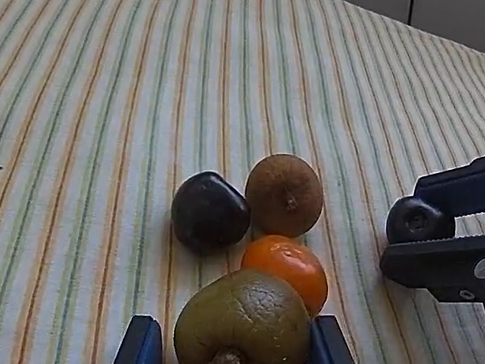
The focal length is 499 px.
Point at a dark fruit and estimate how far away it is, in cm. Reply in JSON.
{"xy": [208, 210], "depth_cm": 14.3}
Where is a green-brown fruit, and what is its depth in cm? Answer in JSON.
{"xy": [244, 340], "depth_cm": 10.4}
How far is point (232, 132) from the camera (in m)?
0.192
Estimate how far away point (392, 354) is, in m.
0.141
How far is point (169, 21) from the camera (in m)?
0.232
